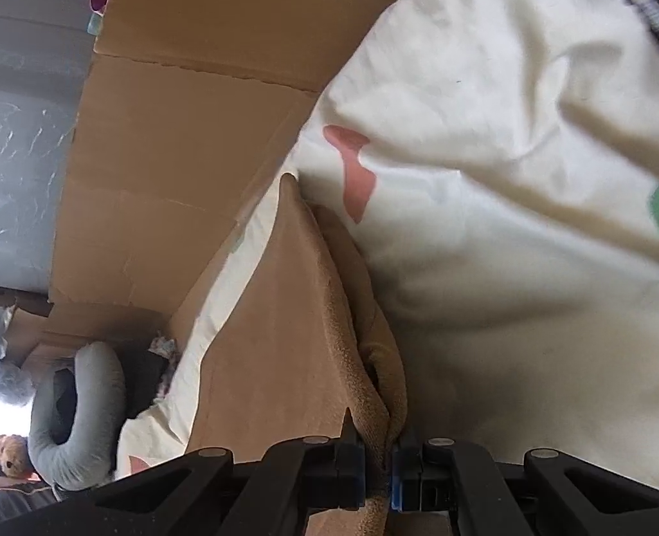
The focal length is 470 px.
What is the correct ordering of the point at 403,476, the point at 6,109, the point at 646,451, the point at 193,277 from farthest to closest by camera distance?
the point at 193,277 → the point at 6,109 → the point at 646,451 → the point at 403,476

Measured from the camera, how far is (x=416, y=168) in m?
0.255

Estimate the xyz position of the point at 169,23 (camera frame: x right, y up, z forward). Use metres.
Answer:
(-0.118, 0.176, 0.299)

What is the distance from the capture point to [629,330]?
0.147 meters

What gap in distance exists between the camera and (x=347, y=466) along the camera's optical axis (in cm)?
9.3

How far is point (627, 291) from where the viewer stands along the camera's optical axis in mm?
147

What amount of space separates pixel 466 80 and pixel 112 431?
674 millimetres

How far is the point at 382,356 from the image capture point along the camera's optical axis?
0.149m

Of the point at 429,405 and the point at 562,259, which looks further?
the point at 429,405

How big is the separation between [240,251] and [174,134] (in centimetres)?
13.4

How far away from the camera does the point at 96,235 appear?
53.2 cm

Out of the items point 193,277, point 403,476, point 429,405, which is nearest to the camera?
point 403,476

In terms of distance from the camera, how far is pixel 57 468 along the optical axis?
0.644 metres

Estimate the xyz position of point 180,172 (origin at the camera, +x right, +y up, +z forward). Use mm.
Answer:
(-152, 98, 464)

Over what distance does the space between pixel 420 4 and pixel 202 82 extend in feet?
0.623

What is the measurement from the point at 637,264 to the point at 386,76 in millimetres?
221

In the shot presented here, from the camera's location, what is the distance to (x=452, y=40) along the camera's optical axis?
251mm

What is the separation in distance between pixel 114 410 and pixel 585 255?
2.275ft

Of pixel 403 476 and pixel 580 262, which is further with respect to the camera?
pixel 580 262

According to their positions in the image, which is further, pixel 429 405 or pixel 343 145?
pixel 343 145

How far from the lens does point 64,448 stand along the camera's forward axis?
2.139ft

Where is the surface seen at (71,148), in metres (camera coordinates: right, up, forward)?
(-0.255, 0.119, 0.411)

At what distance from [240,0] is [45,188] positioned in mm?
348
